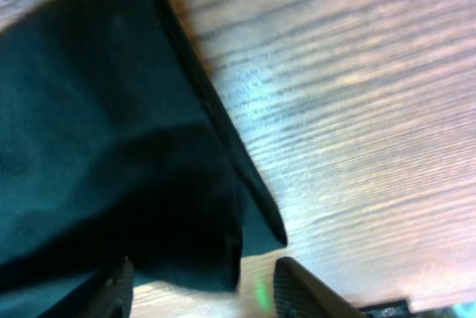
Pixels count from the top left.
> To center the gripper's aim on the dark cloth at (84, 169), which vertical direction in the camera picture?
up
> Looking at the image, is the dark cloth situated on the gripper's left or right?
left
